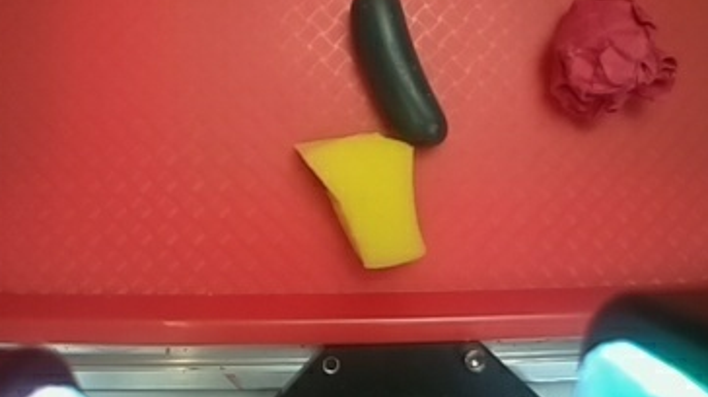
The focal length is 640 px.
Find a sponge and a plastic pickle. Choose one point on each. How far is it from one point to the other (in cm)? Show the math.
Sponge: pixel (370, 197), depth ≈ 24.9 cm
Plastic pickle: pixel (397, 61), depth ≈ 26.0 cm
Offset in the image plane ≈ 5.5 cm
Depth offset = 26.0 - 24.9 = 1.1 cm
Straight-line distance = √(offset in the image plane² + depth offset²) = √(5.5² + 1.1²) = 5.6 cm
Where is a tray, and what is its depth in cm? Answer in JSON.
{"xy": [142, 47], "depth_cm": 28.1}
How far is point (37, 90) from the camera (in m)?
0.28
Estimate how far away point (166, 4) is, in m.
0.28
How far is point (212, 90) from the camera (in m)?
0.28
